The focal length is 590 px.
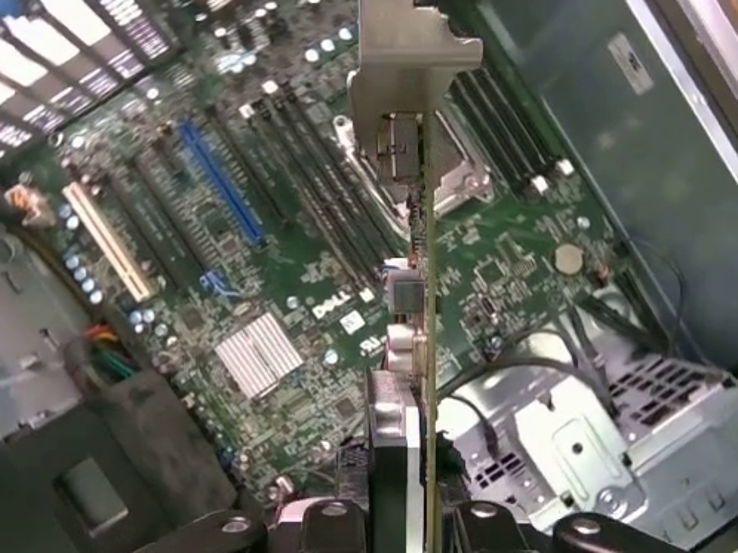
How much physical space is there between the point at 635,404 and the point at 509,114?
0.20 metres

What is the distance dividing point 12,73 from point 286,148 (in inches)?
6.19

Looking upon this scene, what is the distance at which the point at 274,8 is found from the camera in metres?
0.38

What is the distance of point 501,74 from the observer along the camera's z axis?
39.4 centimetres

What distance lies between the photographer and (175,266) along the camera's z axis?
0.39 metres

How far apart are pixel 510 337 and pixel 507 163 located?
117 mm

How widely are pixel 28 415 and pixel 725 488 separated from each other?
14.33 inches

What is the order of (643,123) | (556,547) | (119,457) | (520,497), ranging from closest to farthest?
(556,547), (119,457), (643,123), (520,497)

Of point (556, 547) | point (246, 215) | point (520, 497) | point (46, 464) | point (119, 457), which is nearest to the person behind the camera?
point (556, 547)

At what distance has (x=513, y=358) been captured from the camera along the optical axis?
396 millimetres

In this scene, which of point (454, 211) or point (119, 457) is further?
point (454, 211)

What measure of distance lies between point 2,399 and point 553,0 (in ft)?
1.11

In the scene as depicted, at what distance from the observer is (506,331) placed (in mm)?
398

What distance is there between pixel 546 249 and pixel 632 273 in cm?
6.9

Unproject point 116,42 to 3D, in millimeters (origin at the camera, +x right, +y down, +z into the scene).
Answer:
(-145, -134, 334)

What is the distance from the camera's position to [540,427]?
31.6cm

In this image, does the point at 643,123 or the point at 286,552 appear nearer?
the point at 286,552

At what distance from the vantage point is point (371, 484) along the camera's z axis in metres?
0.13

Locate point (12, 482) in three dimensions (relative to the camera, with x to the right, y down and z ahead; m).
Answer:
(-0.148, 0.086, 0.239)

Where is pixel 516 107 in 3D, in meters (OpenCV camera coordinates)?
(0.099, -0.113, 0.393)

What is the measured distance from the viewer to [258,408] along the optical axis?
39.0 cm

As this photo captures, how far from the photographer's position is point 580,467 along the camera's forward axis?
1.045 feet

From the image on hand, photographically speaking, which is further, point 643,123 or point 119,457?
point 643,123
